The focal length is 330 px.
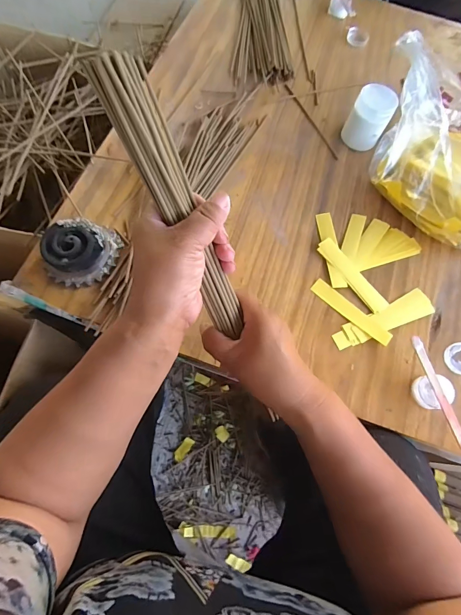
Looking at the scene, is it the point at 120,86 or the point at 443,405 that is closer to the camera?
the point at 120,86

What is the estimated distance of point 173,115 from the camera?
0.49 m

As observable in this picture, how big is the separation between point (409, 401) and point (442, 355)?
2.85 inches

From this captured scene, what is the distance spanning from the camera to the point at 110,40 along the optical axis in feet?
3.79

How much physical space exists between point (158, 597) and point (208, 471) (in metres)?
0.55

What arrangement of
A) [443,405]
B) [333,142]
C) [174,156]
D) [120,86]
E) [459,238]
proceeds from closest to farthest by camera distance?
[120,86] → [174,156] → [443,405] → [459,238] → [333,142]

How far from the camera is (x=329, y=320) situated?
0.41 m

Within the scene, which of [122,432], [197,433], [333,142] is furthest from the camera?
[197,433]

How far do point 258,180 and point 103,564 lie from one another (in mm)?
453

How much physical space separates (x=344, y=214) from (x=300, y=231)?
0.07 metres

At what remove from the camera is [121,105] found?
214mm

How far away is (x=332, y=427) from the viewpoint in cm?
26.4

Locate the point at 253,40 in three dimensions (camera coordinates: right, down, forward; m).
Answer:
(0.039, -0.448, 0.560)

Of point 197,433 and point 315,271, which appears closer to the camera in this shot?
point 315,271

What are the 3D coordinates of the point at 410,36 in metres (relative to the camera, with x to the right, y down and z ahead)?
(0.218, -0.327, 0.401)

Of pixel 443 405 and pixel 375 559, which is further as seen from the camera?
pixel 443 405

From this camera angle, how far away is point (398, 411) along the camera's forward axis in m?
0.38

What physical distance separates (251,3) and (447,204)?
0.50 metres

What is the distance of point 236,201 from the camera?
1.495ft

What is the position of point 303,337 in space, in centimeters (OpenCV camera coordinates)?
(8.8, 3.6, 39.8)

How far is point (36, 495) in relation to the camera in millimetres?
232

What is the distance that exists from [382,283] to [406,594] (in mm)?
310

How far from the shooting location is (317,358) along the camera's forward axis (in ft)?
1.28
